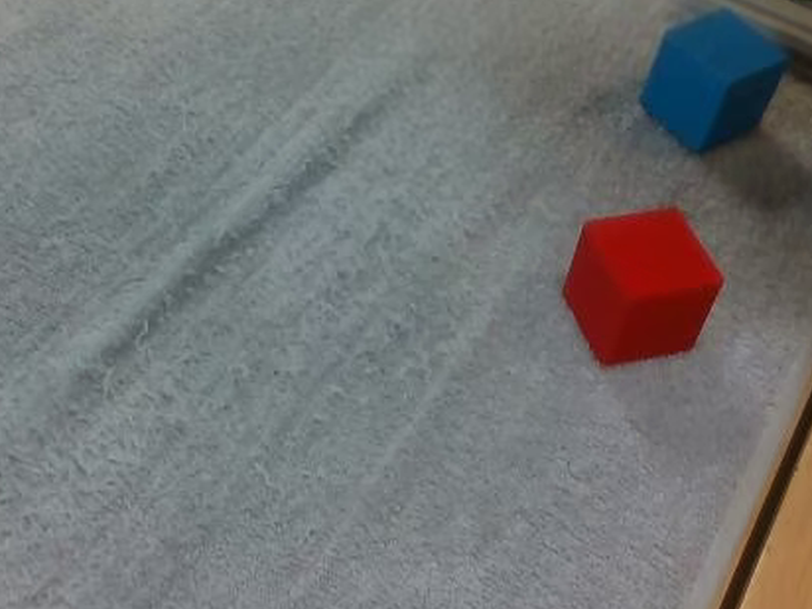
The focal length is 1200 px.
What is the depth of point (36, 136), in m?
0.486
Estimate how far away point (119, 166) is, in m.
0.481
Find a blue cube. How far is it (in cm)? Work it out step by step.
Position in the image: (714, 79)
Edge pixels: (679, 143), (742, 17)
Size in the image = sqrt((742 - 679)**2 + (143 - 17)**2) = 141 px
Actual size ~ 6.3 cm
Distance = focal length * actual size / size in the image = 1200 * 6.3 / 141 = 53.6 cm
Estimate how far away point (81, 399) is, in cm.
41.2
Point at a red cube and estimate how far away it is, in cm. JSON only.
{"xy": [643, 280], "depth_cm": 42.8}
